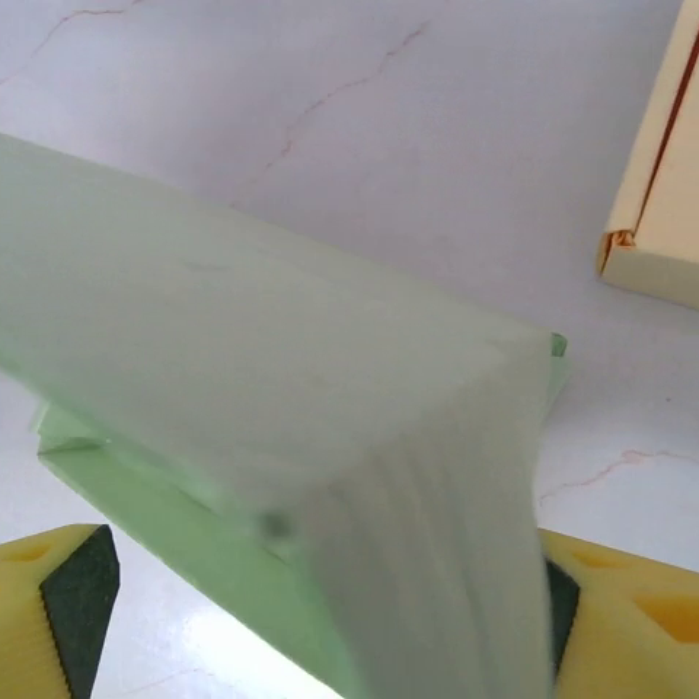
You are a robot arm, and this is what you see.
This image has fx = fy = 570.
gripper approach offset of the cream board at pixel (x=693, y=248):
0.062 meters
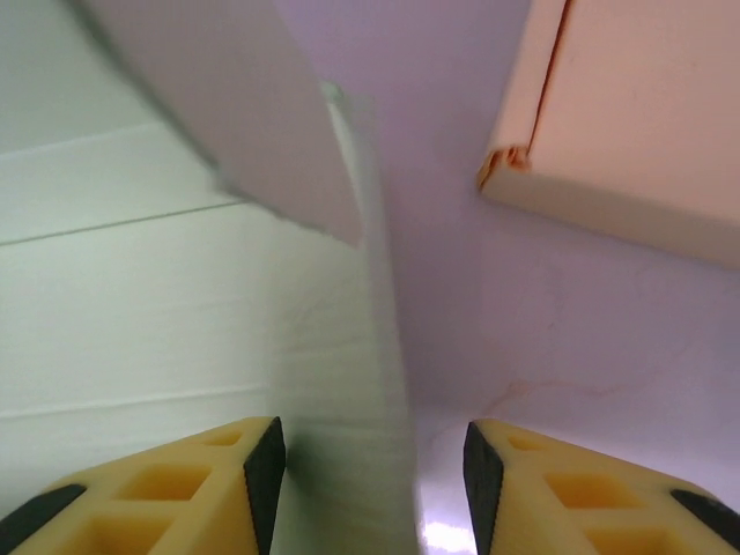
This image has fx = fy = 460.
gripper approach offset of the cream board at pixel (x=626, y=143):
0.015 meters
